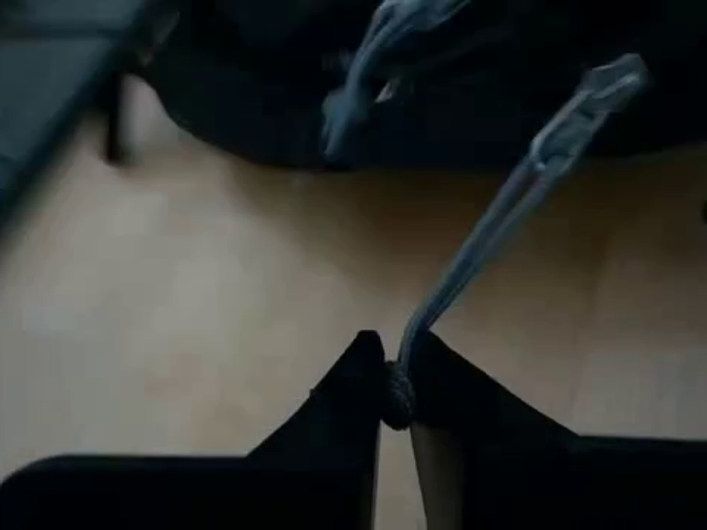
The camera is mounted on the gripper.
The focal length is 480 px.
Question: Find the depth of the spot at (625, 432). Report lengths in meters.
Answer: 0.186 meters from the camera.

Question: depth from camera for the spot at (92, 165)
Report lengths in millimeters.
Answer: Depth: 352 millimeters.

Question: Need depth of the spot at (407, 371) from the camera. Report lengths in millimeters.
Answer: The camera is 87 millimeters from the spot at (407, 371).

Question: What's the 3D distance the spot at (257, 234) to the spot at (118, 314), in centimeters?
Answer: I'd say 9.7 centimeters.

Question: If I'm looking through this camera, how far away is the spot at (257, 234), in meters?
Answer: 0.278 meters or so.

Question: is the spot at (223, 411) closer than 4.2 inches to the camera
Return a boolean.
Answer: false

